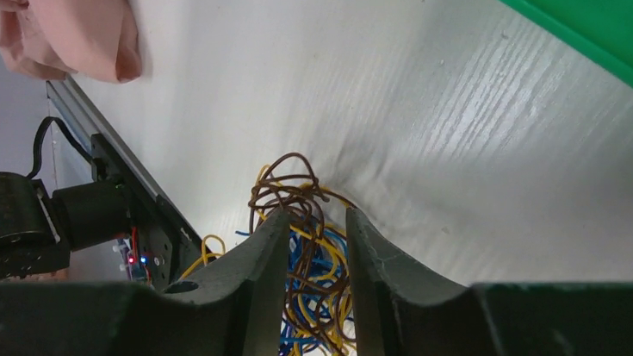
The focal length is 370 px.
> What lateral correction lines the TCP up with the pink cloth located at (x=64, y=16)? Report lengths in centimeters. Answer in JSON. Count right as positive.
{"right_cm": -19.4}
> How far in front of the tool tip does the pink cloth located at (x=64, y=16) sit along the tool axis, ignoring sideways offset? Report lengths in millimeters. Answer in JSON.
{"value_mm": 190}
